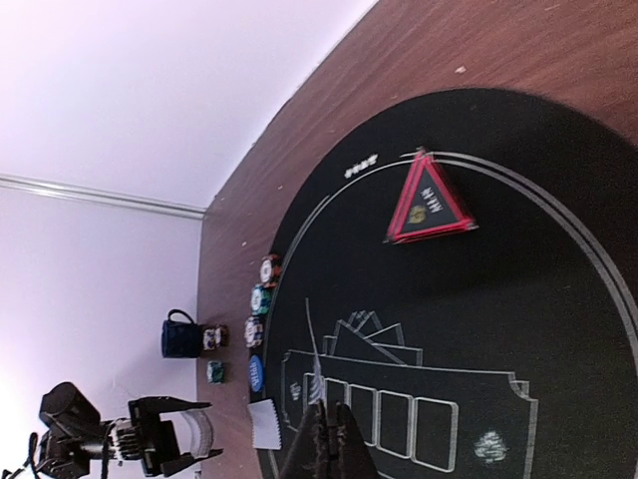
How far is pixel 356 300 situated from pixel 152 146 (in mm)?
560

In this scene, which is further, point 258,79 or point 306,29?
point 258,79

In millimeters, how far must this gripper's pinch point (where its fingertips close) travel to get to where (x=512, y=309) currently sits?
113

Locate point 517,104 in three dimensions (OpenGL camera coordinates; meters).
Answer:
(0.110, 0.075, -0.160)

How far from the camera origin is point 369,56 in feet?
0.987

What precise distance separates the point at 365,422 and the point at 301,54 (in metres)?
0.432

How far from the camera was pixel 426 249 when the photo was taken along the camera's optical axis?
0.691 feet

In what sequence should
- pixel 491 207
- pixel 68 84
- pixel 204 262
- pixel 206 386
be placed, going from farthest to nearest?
1. pixel 204 262
2. pixel 206 386
3. pixel 68 84
4. pixel 491 207

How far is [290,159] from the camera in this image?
0.418m

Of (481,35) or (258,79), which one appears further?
(258,79)

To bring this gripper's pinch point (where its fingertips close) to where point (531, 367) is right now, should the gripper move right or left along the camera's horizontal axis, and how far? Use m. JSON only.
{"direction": "right", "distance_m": 0.100}

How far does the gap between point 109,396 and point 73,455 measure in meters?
0.431

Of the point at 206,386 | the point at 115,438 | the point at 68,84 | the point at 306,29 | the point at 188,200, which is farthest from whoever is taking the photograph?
the point at 188,200

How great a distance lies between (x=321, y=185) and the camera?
0.337m

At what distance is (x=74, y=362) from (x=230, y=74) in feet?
2.467

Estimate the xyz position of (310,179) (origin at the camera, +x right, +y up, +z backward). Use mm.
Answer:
(-15, 62, -360)

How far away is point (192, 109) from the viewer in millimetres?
512

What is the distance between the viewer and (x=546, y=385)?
12.6 centimetres

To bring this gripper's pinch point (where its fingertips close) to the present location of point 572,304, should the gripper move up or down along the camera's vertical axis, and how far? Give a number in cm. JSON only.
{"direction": "up", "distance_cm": 2.3}

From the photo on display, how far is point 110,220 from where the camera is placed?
0.779 m

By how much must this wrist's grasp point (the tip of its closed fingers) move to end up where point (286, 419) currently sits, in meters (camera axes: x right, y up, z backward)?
(-0.042, -0.143, -0.237)

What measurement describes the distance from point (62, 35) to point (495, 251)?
1.820 feet

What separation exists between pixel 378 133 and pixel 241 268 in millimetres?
335

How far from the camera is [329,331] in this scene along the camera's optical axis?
289 millimetres

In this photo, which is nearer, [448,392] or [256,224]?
[448,392]

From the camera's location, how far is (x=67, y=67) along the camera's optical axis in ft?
1.209

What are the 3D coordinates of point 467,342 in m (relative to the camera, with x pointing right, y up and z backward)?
(0.080, -0.059, -0.172)
